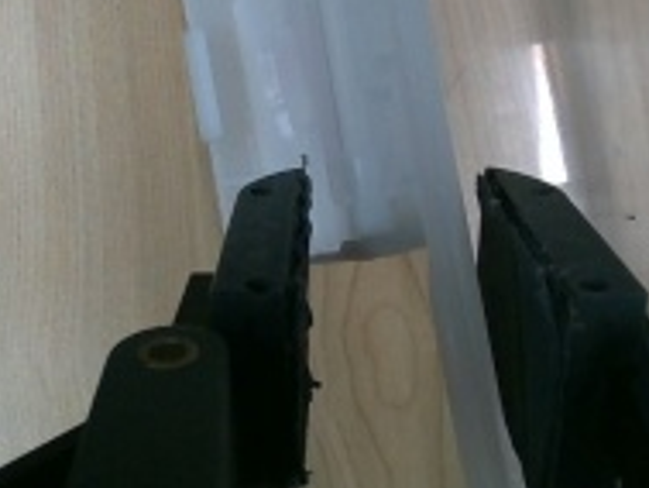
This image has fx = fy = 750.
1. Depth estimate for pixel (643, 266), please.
Pixel (643, 266) is at a depth of 17.4 cm.
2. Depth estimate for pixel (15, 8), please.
Pixel (15, 8) is at a depth of 18.4 cm.
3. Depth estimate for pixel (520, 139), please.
Pixel (520, 139) is at a depth of 17.5 cm.
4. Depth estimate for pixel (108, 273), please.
Pixel (108, 273) is at a depth of 18.4 cm.
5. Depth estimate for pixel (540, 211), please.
Pixel (540, 211) is at a depth of 9.0 cm.
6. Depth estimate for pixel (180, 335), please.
Pixel (180, 335) is at a depth of 7.5 cm.
